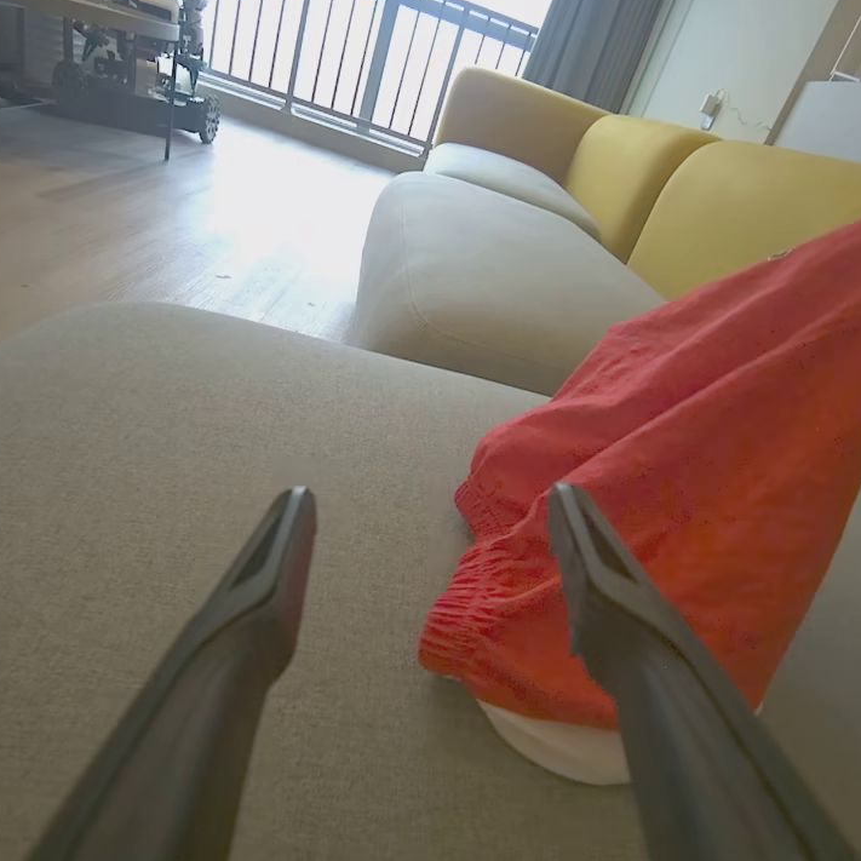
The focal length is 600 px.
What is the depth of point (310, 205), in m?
2.20
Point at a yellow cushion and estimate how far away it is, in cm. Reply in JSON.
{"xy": [635, 150], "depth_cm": 182.2}
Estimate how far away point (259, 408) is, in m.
0.35
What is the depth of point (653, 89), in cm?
272.9
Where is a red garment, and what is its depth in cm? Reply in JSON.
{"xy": [710, 419], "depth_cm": 22.8}
